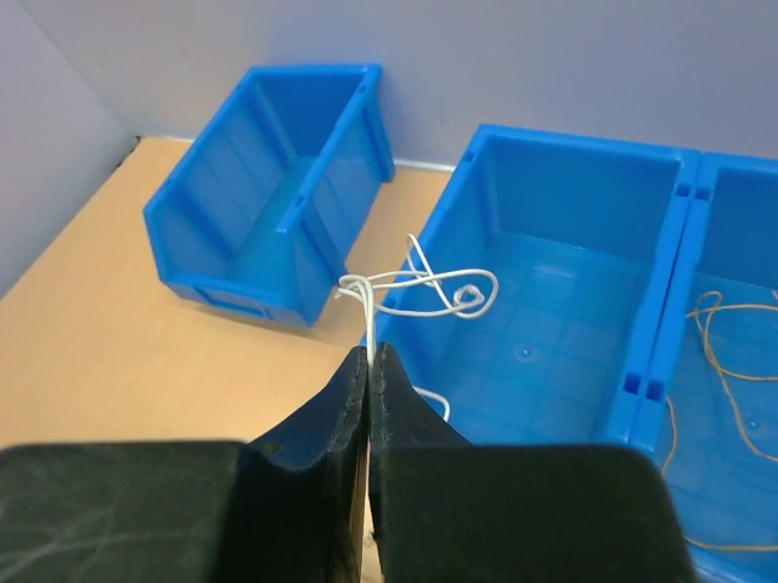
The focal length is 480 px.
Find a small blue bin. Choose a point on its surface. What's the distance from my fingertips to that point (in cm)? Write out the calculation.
Where the fingertips would meet: pixel (374, 356), depth ~ 14.9 cm
Small blue bin: pixel (255, 221), depth ~ 52.9 cm
Ahead = object depth - fingertip depth = 52.9 - 14.9 = 38.0 cm
Right of the fingertips ~ -14.4 cm
Down from the fingertips ~ -10.0 cm
Straight-line distance = sqrt(ahead**2 + right**2 + down**2) = sqrt(38.0**2 + (-14.4)**2 + (-10.0)**2) = 41.8 cm
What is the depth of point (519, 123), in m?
0.435
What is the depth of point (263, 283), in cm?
47.9
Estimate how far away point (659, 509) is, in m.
0.031
